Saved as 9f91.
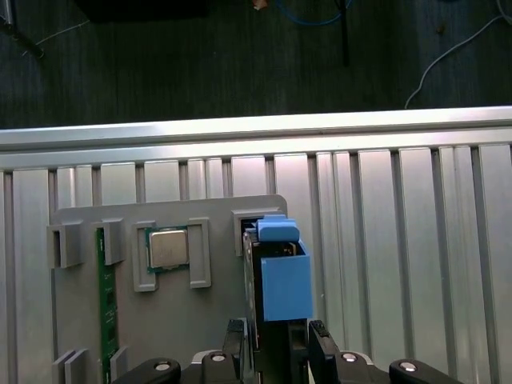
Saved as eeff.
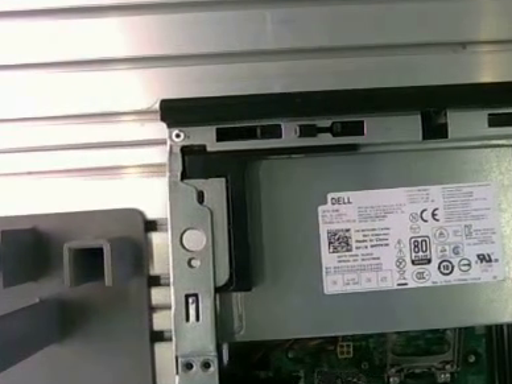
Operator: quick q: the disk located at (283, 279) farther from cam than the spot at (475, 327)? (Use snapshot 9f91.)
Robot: No.
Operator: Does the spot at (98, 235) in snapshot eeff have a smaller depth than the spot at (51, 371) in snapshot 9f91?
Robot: No.
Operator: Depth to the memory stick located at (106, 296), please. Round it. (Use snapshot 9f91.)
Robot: 26 cm.
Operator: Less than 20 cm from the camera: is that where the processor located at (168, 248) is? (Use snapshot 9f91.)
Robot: No.
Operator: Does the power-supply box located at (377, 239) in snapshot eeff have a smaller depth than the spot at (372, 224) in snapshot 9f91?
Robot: Yes.
